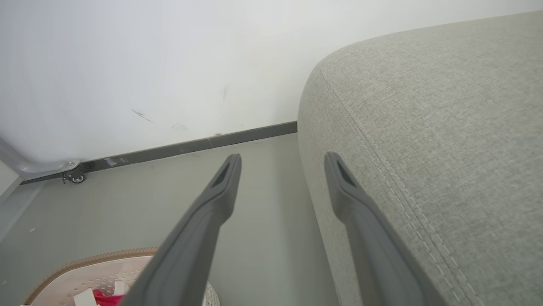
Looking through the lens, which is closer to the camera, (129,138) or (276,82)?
(276,82)

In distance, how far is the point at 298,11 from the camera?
1.597ft

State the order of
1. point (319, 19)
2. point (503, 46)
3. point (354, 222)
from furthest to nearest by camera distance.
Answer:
point (319, 19) > point (503, 46) > point (354, 222)

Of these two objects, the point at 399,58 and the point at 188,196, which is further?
the point at 188,196

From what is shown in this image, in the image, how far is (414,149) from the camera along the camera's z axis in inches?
6.28

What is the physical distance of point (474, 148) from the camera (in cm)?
13.8

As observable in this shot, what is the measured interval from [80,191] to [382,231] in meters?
0.93

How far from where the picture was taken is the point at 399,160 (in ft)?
0.53

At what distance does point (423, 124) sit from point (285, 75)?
19.20 inches

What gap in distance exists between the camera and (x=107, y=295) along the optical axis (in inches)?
15.85

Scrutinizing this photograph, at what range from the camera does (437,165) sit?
0.474 feet

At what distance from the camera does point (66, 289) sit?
0.35m

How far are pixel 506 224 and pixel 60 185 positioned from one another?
1081mm

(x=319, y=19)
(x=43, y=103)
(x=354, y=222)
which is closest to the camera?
(x=354, y=222)

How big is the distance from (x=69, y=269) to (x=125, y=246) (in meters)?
0.19

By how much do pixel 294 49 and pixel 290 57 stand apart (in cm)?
2.2

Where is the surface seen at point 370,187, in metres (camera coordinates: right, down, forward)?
(0.082, 0.016, 0.175)

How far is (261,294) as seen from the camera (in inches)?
16.65

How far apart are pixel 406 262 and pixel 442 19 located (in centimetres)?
71.8

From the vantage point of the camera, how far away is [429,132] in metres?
0.16

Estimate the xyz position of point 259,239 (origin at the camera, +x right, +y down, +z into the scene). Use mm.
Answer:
(-29, 171, 501)

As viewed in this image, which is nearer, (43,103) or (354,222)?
(354,222)

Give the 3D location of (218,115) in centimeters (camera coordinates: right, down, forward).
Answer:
(-16.6, -16.3, 66.3)
